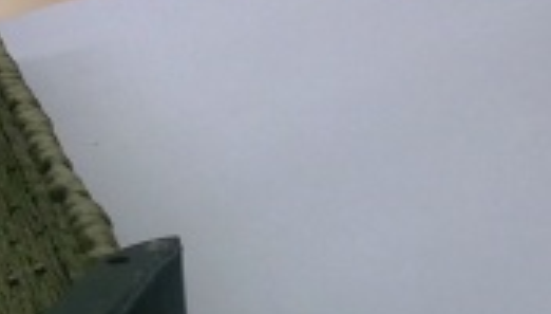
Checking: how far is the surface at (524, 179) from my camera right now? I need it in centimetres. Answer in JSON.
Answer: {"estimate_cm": 32.2}
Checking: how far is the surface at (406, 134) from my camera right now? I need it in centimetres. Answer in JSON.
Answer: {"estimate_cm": 35.5}
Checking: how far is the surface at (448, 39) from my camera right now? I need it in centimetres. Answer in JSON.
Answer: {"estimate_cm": 42.6}
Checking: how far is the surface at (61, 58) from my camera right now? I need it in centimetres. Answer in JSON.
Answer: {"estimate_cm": 42.5}
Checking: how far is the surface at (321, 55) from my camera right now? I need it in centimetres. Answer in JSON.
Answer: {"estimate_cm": 41.8}
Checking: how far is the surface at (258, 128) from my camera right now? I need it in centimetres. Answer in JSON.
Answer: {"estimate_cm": 36.4}
